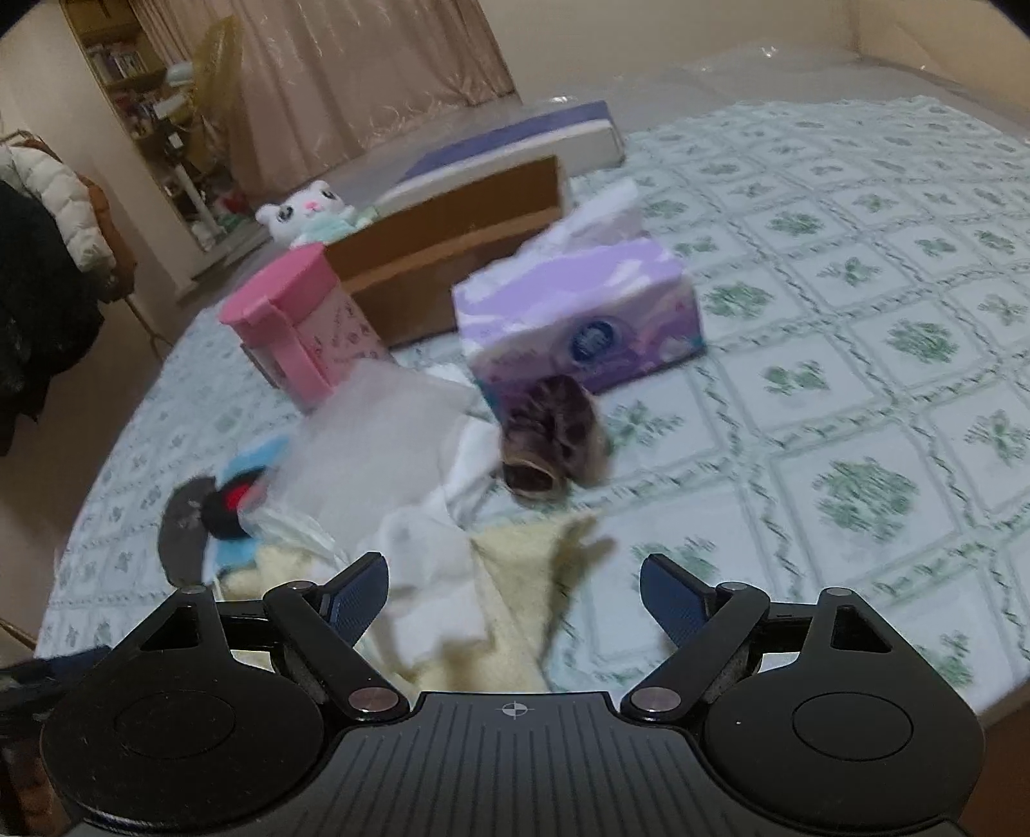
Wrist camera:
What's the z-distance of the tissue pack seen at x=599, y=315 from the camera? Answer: About 25.0 centimetres
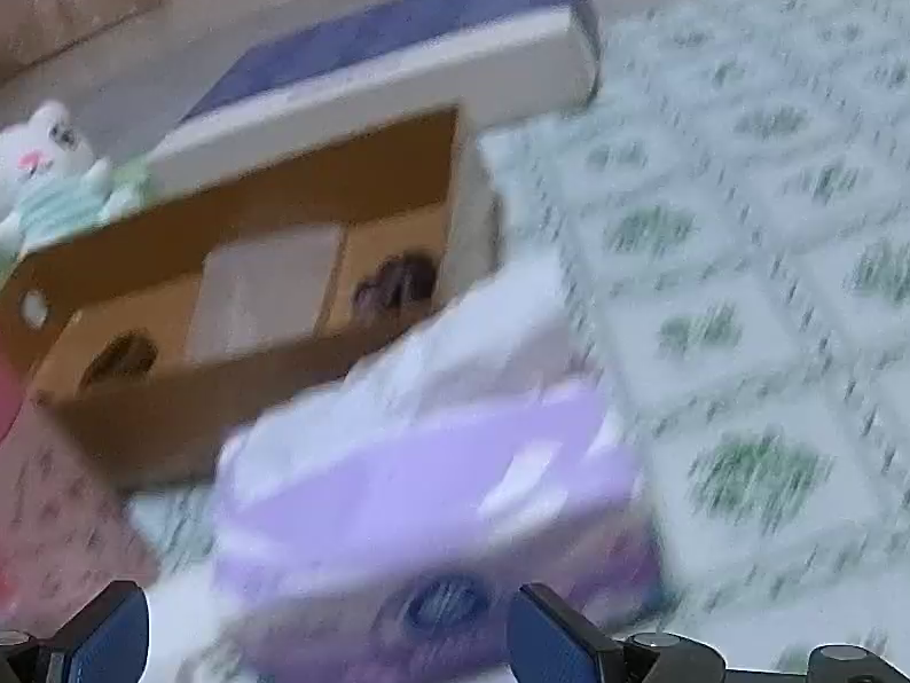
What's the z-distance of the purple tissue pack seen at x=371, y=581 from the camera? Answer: About 24.2 centimetres
